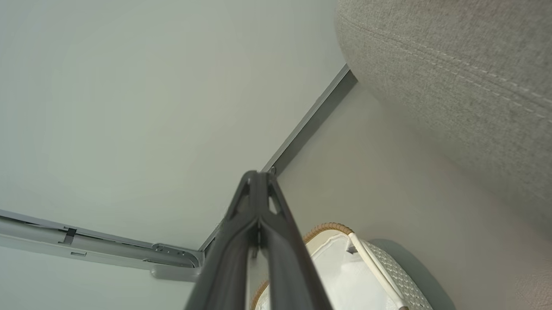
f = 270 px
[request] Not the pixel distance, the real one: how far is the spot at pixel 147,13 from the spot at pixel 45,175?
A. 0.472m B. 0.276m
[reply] A. 0.472m
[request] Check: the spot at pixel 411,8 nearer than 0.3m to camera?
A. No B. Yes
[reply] B. Yes
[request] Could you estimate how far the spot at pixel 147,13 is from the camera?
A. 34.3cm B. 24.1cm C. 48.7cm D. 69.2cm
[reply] C. 48.7cm
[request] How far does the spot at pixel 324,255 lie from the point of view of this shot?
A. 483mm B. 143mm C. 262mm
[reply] A. 483mm
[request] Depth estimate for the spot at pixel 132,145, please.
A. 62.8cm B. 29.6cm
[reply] A. 62.8cm
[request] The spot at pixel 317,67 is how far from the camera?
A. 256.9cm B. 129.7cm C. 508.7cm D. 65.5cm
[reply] D. 65.5cm
